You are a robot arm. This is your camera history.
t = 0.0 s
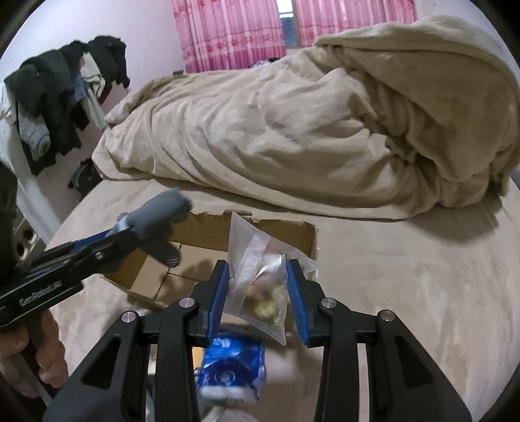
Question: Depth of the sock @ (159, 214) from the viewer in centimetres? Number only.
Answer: 14.6

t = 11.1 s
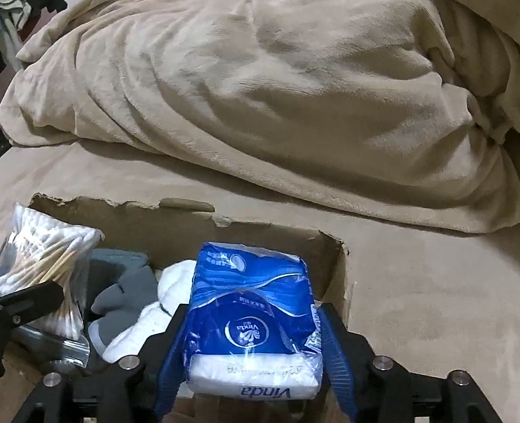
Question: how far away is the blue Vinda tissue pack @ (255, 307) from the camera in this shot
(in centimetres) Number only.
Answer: 10.3

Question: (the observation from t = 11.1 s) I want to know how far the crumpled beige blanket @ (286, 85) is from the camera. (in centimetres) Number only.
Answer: 20.0

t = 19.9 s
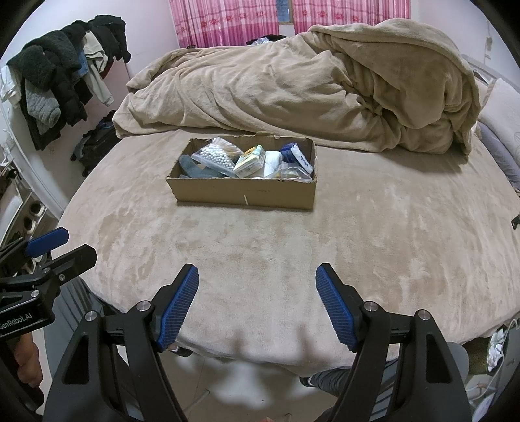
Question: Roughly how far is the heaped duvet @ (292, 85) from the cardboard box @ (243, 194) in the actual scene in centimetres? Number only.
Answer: 28.0

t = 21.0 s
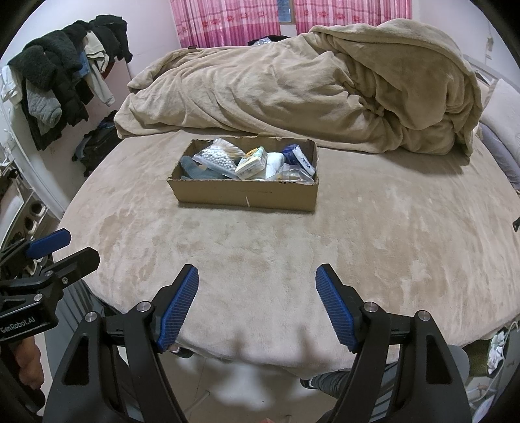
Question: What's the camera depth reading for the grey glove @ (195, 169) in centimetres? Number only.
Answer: 36.0

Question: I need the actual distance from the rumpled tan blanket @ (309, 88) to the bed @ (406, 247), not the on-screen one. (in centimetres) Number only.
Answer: 36.7

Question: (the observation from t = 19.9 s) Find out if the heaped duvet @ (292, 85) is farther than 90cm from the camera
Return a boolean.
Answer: False

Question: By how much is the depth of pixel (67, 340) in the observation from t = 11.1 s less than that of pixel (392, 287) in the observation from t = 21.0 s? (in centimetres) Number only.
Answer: 11.8

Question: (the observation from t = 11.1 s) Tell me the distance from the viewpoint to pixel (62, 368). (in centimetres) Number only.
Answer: 10.5

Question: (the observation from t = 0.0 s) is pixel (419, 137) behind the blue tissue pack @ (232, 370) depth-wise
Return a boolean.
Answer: True

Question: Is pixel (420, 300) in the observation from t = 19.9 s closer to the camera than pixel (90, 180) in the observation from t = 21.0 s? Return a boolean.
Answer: True

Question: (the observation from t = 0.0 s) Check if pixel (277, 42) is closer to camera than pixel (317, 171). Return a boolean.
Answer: False

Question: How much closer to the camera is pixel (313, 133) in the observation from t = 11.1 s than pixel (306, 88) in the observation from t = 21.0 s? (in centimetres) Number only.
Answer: 14.4

